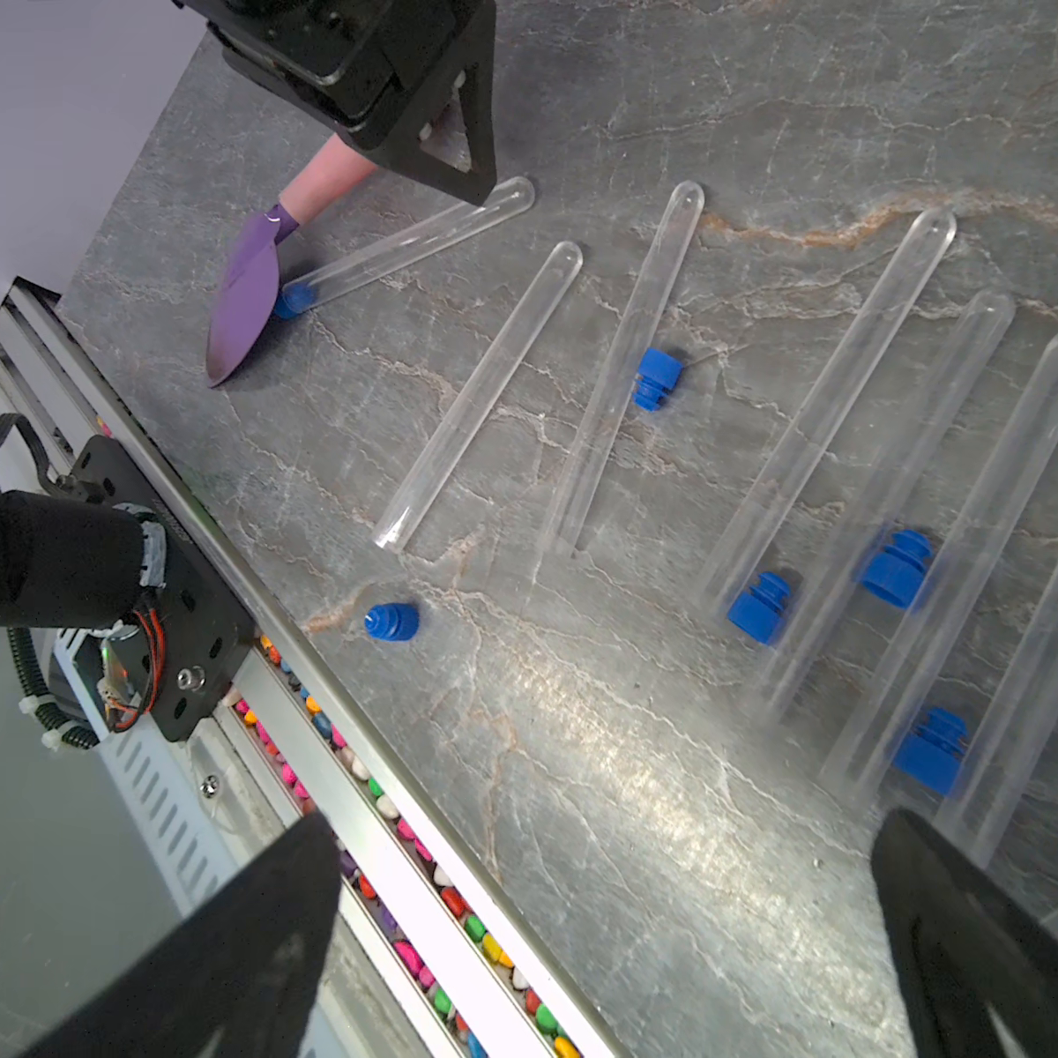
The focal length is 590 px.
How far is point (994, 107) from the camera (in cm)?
20.8
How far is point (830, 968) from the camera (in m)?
0.180
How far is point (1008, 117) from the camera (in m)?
0.206
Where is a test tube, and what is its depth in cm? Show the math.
Location: (466, 413)
Edges: (381, 547), (575, 244)
Span in pixels = √((575 - 381)² + (547 - 244)²) = 360 px
Real span ≈ 15.6 cm
Distance from the camera = focal length · real span / span in pixels = 590 · 15.6 / 360 = 25.6 cm
